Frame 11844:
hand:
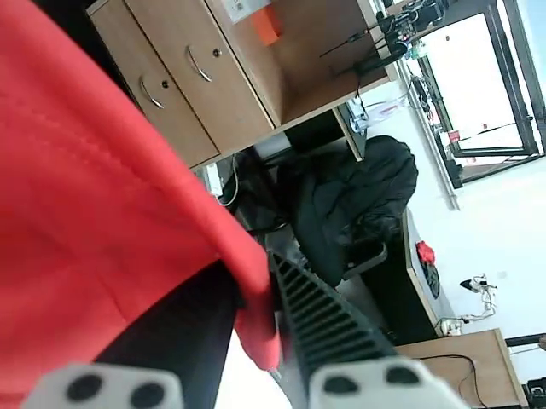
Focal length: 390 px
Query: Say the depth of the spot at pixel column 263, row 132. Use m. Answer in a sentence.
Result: In this image, the depth of the spot at pixel column 263, row 132 is roughly 1.27 m.
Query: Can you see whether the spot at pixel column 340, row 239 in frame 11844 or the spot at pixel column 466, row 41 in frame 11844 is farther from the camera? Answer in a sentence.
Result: Of the spot at pixel column 340, row 239 in frame 11844 and the spot at pixel column 466, row 41 in frame 11844, the one sitting further away is the spot at pixel column 466, row 41 in frame 11844.
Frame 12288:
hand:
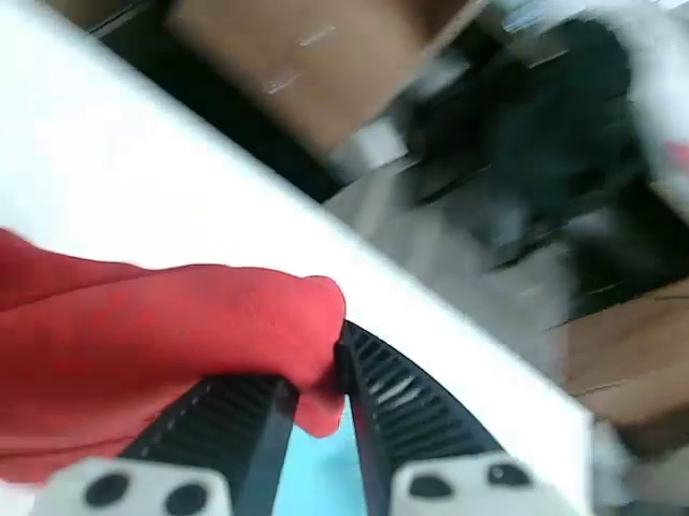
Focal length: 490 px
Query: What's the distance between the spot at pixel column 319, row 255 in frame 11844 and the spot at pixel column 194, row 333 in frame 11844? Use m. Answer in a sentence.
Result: Measured point to point, the spot at pixel column 319, row 255 in frame 11844 and the spot at pixel column 194, row 333 in frame 11844 are 1.57 m apart.
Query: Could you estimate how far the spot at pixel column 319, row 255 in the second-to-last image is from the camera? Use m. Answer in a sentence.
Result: The camera is separated from the spot at pixel column 319, row 255 in the second-to-last image by 1.63 m.
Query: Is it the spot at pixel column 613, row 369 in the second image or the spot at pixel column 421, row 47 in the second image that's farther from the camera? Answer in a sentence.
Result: Given the spot at pixel column 613, row 369 in the second image and the spot at pixel column 421, row 47 in the second image, the farther one from the lens is the spot at pixel column 613, row 369 in the second image.
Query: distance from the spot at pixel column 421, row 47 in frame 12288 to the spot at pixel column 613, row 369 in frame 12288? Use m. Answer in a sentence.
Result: A straight line from the spot at pixel column 421, row 47 in frame 12288 to the spot at pixel column 613, row 369 in frame 12288 would be 1.34 m long.
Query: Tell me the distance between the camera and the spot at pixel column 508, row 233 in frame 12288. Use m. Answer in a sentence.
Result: The photo places the spot at pixel column 508, row 233 in frame 12288 at a depth of 2.18 m.
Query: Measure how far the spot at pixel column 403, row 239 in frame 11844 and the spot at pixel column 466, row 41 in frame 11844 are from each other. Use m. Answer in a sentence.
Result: The vector from the spot at pixel column 403, row 239 in frame 11844 to the spot at pixel column 466, row 41 in frame 11844 has a length of 1.16 m.
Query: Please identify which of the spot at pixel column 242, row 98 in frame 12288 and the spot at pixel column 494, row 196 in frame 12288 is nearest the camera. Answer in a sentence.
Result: Checking the spot at pixel column 242, row 98 in frame 12288 against the spot at pixel column 494, row 196 in frame 12288, the one with less depth is the spot at pixel column 242, row 98 in frame 12288.
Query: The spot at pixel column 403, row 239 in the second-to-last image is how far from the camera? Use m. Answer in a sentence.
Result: The spot at pixel column 403, row 239 in the second-to-last image appears at a camera distance of 1.85 m.
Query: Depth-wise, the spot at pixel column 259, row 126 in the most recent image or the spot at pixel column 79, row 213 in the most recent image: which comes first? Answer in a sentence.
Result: Depth-wise, of the spot at pixel column 259, row 126 in the most recent image and the spot at pixel column 79, row 213 in the most recent image, the nearer is the spot at pixel column 79, row 213 in the most recent image.
